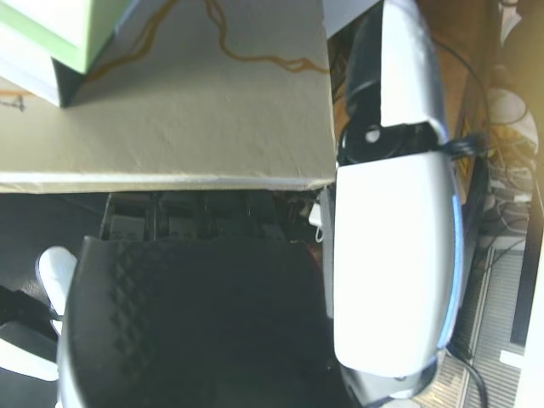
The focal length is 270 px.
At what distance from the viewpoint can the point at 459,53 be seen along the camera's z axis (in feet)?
1.671

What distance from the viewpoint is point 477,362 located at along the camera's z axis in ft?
5.450
